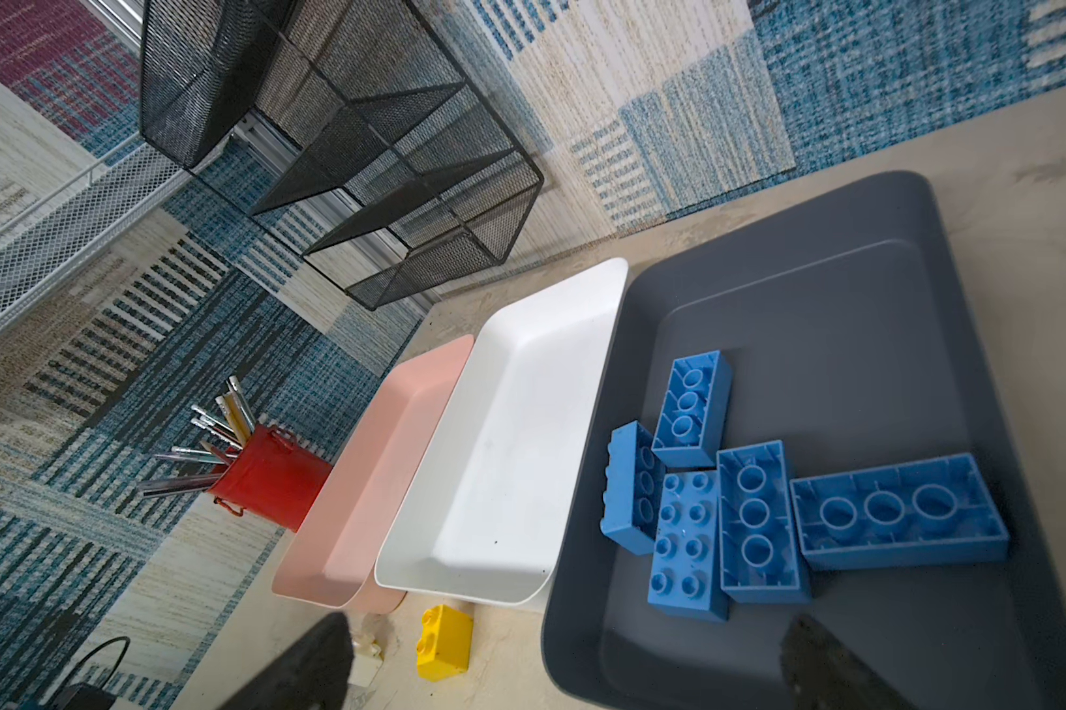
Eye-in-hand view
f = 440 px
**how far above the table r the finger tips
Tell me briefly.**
The tips are 139mm up.

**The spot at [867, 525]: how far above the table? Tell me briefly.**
It's 19mm up.

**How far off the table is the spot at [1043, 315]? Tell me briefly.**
Its height is 0mm.

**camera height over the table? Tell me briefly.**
The camera is at 221mm.

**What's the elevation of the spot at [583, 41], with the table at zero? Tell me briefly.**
Its height is 159mm.

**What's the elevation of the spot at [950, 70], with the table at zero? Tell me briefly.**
It's 16mm up.

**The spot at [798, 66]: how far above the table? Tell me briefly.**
It's 62mm up.

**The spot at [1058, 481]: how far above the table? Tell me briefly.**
It's 0mm up.

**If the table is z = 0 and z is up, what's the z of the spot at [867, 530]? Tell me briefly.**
Its height is 19mm.

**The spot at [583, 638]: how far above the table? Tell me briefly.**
Its height is 15mm.

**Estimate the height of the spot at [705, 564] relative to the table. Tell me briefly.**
It's 26mm up.

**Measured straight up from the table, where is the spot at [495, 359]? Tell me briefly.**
It's 18mm up.

